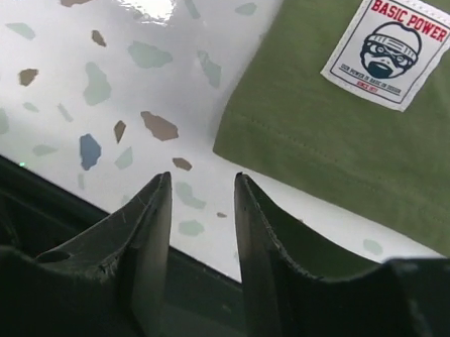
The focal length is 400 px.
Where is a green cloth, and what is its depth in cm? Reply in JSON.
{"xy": [430, 171], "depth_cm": 18.0}
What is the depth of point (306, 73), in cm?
17.3
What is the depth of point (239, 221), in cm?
12.5
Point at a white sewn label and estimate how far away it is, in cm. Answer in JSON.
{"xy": [396, 39], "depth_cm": 15.8}
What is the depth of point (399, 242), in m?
0.199
